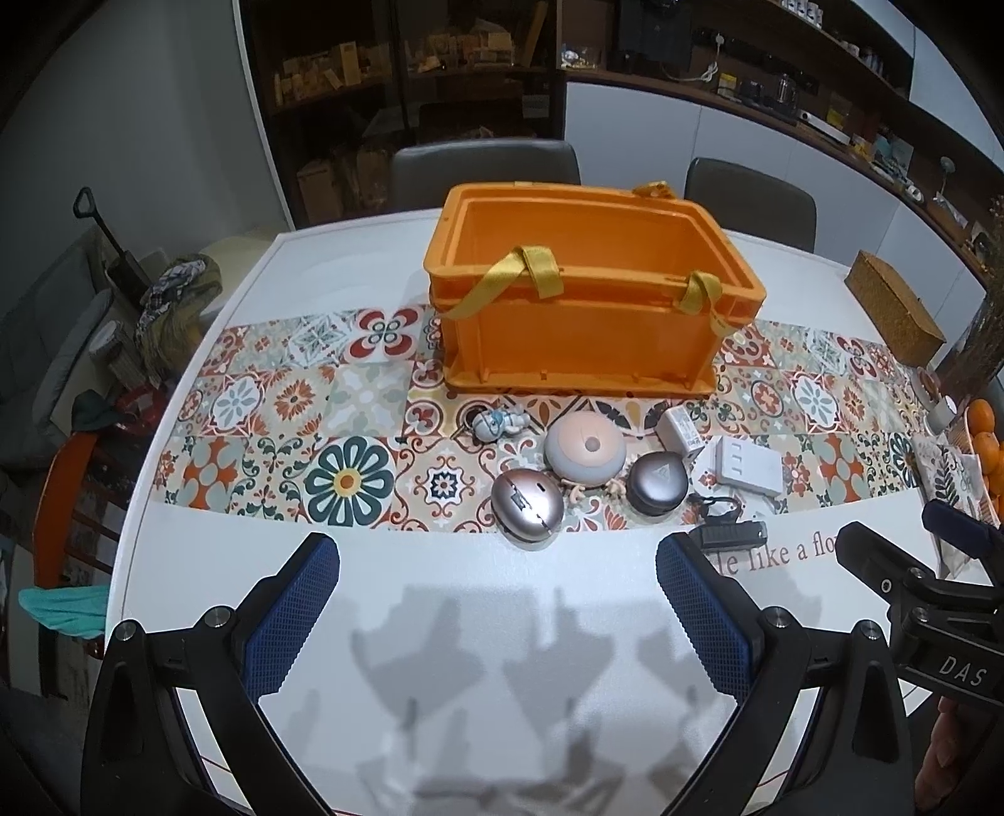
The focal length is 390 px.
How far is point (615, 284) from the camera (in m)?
0.268
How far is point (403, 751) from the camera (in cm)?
21.0
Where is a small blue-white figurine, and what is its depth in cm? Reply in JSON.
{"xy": [489, 423], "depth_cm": 33.8}
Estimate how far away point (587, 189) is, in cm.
36.4
